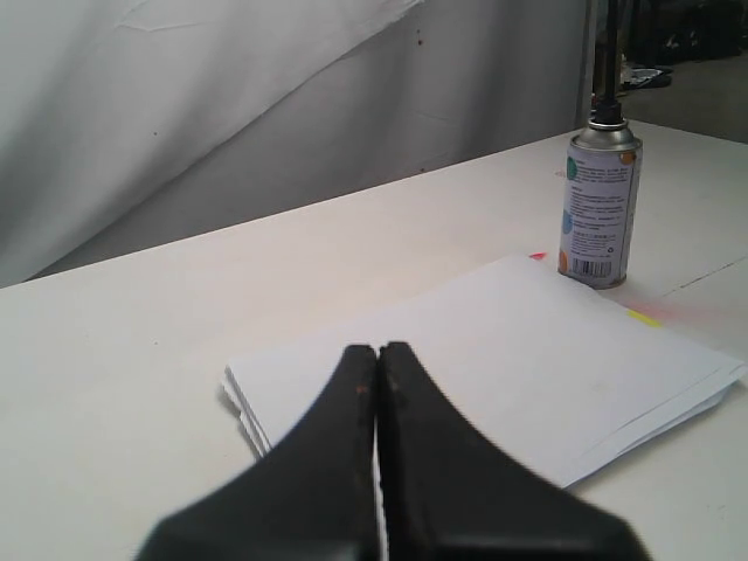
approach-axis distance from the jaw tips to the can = 38cm
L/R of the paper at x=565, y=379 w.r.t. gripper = Right
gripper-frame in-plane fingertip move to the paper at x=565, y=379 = Right: 14cm / down: 16cm
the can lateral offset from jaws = Right: 19cm
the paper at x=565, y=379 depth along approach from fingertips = 25cm
